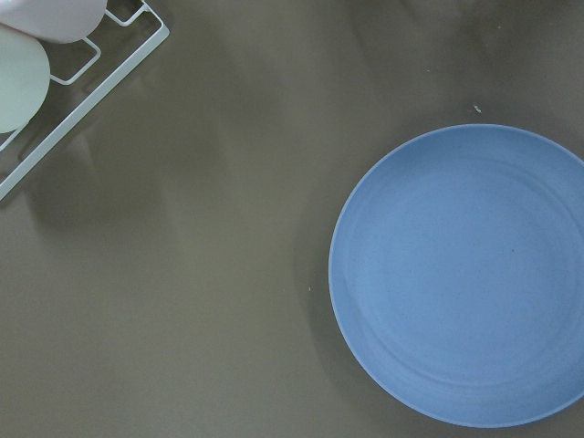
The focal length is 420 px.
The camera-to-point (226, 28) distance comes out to 376 millimetres.
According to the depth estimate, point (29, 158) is 378 millimetres from the camera.
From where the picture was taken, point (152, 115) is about 377 millimetres away.
